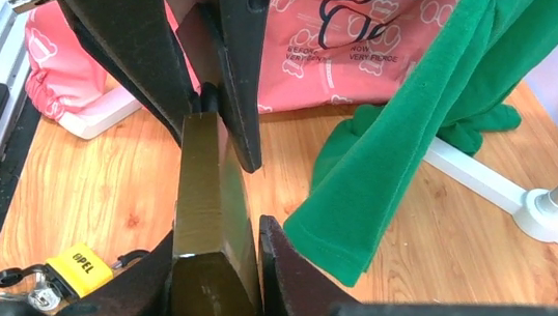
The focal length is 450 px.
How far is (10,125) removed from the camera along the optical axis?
0.47 m

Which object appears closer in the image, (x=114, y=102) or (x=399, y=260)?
(x=399, y=260)

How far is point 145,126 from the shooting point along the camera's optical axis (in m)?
0.50

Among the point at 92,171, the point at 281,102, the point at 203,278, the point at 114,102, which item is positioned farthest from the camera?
the point at 281,102

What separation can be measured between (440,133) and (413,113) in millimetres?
377

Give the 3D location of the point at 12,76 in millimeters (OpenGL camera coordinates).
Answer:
(-318, 98, -514)

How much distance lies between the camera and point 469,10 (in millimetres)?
190

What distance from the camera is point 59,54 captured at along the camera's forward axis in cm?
43.6

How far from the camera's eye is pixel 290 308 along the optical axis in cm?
7.4

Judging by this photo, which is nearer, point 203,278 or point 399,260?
point 203,278

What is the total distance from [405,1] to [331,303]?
1.425ft

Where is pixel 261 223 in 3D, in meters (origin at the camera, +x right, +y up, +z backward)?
(-0.005, -0.020, -0.135)

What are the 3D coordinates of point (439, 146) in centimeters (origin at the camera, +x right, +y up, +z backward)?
(19.3, 1.3, -55.4)

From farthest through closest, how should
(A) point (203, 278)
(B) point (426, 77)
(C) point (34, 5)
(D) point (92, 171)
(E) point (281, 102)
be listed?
(E) point (281, 102), (D) point (92, 171), (B) point (426, 77), (C) point (34, 5), (A) point (203, 278)

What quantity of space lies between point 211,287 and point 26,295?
13.33 inches

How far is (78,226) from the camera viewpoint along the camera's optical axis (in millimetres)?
402

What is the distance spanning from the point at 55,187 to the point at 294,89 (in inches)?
10.95

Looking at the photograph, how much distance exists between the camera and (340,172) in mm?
252

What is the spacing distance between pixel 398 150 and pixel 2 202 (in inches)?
14.66

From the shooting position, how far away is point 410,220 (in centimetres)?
48.9

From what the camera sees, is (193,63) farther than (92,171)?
No

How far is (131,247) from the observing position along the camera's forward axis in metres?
0.40

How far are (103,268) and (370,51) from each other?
38.2 cm
